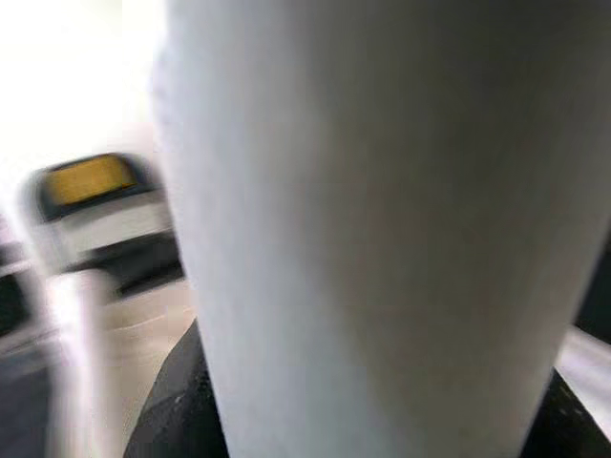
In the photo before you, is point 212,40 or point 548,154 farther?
point 212,40

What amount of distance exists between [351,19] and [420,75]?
0.013 meters

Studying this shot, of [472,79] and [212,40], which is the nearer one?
[472,79]

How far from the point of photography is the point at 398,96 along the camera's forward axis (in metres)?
0.054

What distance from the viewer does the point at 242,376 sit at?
6.4cm

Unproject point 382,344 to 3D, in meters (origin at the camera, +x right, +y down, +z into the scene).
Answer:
(0.011, 0.018, 0.056)

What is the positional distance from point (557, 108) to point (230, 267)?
0.055 metres

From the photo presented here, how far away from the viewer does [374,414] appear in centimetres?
5.8

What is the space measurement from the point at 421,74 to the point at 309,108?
0.016 m

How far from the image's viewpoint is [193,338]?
0.219ft

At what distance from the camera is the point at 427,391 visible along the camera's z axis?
57mm

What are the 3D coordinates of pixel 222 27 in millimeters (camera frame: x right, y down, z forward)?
(-13, -32, 62)

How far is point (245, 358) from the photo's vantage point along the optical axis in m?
0.063

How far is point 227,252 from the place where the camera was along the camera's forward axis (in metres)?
0.065

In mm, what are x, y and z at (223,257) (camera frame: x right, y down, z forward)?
(-14, 5, 66)

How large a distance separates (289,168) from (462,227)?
0.087ft

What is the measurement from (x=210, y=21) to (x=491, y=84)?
45 millimetres

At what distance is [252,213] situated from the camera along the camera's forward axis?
61 millimetres

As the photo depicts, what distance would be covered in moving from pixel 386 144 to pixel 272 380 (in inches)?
1.59

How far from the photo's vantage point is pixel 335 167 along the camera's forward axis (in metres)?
0.056
